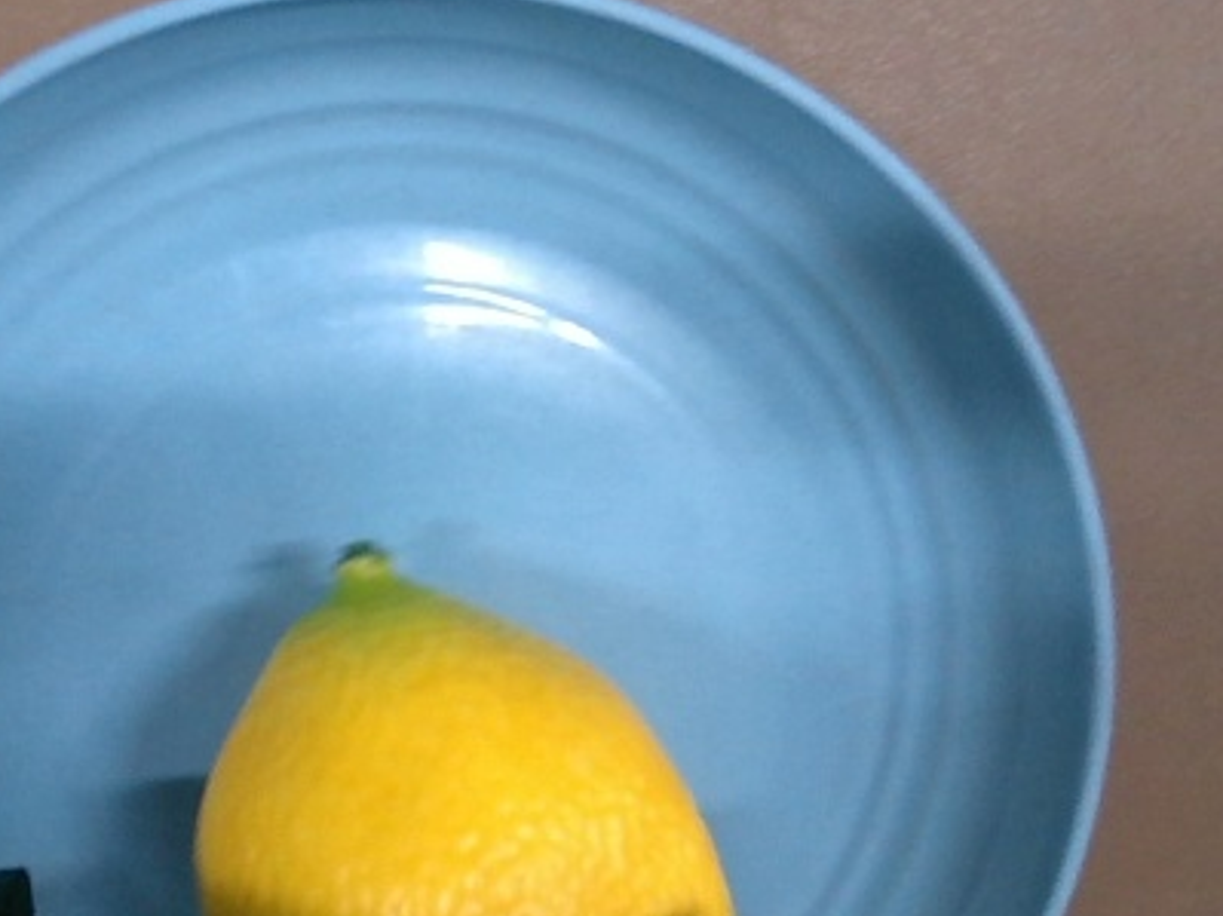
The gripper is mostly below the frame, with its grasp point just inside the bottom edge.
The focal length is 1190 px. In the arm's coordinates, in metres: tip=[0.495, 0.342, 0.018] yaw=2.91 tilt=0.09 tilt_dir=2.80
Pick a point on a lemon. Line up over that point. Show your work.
Lemon: pixel (467, 893)
Where the gripper would land: (377, 883)
Gap right in the picture ≈ 0.009 m
Gap up in the picture ≈ 0.018 m
Picture right, in the arm's axes = (cos(yaw), sin(yaw)) = (cos(2.91), sin(2.91)) = (-0.973, 0.230)
Picture up, in the arm's axes = (-sin(yaw), cos(yaw)) = (-0.230, -0.973)
Move = gap right × picture right + gap up × picture up = 0.009 × (-0.973, 0.230) + 0.018 × (-0.230, -0.973) = (-0.013, -0.015) m
New position = tip + move = (0.495, 0.342) + (-0.013, -0.015) = (0.482, 0.327) m
Distance to move = √((-0.013)² + (-0.015)²) = 0.01985 m
Lined up before the move (within 0.02 m)? 0.01985 < 0.02, so yes
